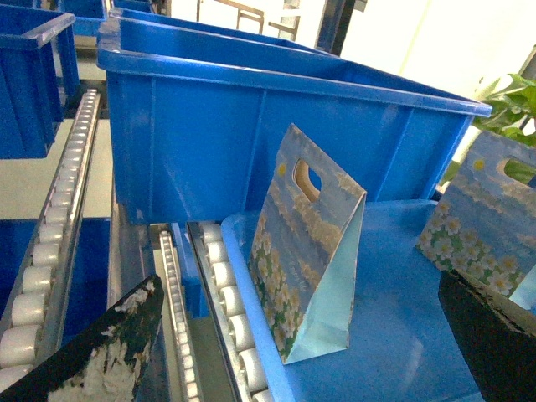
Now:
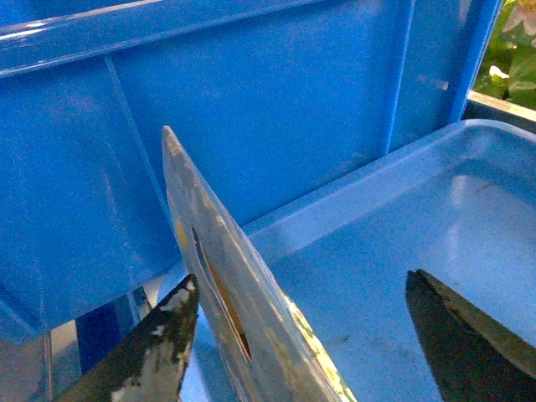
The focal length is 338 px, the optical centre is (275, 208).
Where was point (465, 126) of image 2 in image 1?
[428, 202]
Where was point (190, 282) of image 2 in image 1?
on the gripper
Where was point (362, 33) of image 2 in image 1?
[381, 124]
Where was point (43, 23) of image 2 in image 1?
[252, 70]
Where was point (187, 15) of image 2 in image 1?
[306, 86]
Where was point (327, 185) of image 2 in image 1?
hidden
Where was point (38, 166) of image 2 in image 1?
[211, 126]
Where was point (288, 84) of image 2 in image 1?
[335, 135]
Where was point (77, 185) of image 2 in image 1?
[219, 142]
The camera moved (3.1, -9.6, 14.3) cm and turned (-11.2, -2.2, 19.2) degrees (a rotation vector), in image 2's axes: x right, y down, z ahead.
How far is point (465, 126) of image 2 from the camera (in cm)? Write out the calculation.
Same point in image 1: (428, 202)
Lens distortion: small
With the camera's turn undone = (428, 202) rotated by (11.2, 2.2, -19.2) degrees = (427, 79)
Disparity in y = 79 − 126 = -47 px
Pixels from centre = 79 − 208 = -129 px
Depth = (focal length × move down − pixels from centre × move ahead) / disparity = (338 × (-9.6) − (-129) × 14.3) / (-47) = (-3244.8 − (-1844.7)) / (-47) = -1400.1 / (-47) = 29.8 cm
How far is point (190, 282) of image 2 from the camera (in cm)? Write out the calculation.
Same point in image 1: it moves with the camera, so can't triangulate
Depth by eye ≈ 9.2 cm
